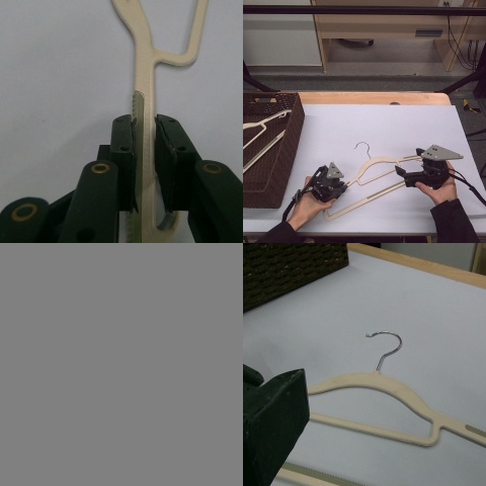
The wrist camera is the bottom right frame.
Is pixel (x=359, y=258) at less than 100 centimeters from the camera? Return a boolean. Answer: True
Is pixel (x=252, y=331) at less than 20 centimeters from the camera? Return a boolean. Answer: False
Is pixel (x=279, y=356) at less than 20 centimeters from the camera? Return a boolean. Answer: False
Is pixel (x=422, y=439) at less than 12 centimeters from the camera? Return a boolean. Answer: False
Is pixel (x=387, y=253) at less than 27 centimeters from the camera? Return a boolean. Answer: False
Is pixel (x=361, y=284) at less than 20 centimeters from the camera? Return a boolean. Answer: False
